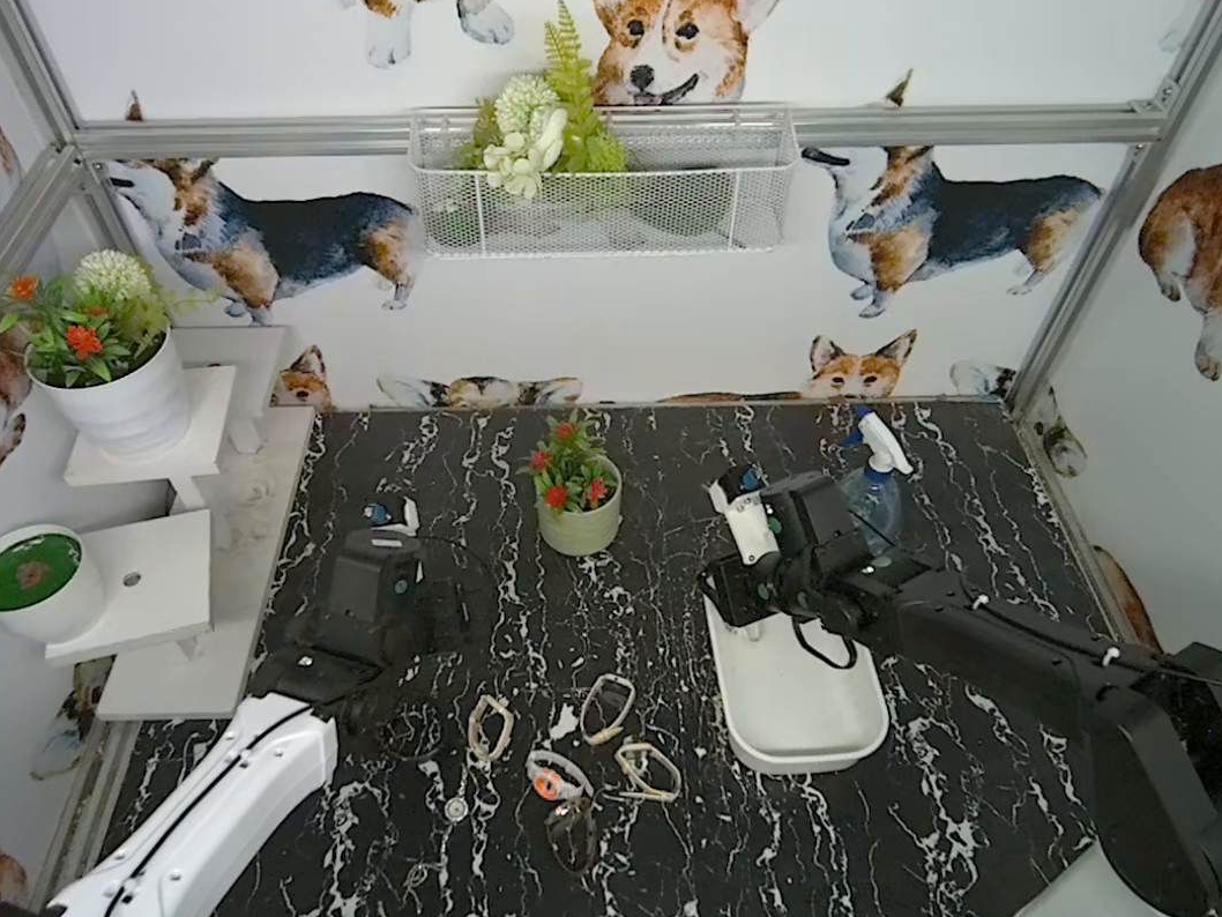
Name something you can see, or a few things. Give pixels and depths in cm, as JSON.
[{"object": "black watch", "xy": [573, 827], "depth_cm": 86.7}, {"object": "beige watch", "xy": [476, 743], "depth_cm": 91.5}, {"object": "beige watch", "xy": [605, 707], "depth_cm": 94.8}, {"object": "orange white watch", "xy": [553, 778], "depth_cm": 86.8}, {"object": "white stepped shelf", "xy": [231, 377], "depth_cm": 95.9}, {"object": "small green pot red flowers", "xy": [578, 484], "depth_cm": 100.2}]
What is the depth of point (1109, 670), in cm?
51.1
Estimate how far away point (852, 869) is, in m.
0.843
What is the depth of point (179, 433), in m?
0.892
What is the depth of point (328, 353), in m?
1.205
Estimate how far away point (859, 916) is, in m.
0.815
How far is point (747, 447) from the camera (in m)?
1.201
